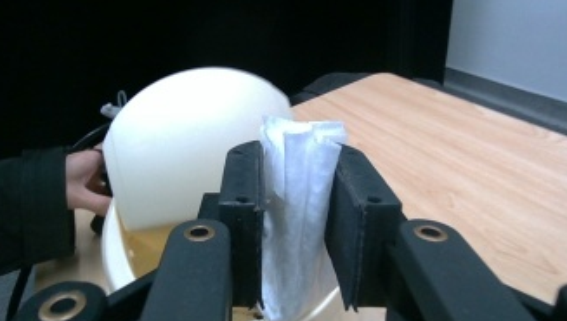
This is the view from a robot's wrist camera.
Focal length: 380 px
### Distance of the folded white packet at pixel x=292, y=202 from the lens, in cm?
9.1 centimeters

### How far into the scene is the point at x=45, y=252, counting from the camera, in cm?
34.7 centimeters

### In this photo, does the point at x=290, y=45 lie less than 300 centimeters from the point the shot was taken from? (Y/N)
Y

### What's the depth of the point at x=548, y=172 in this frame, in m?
0.413 meters

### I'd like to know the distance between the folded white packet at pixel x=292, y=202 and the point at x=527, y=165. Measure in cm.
42.8 centimeters

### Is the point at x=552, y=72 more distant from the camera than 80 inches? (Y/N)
N

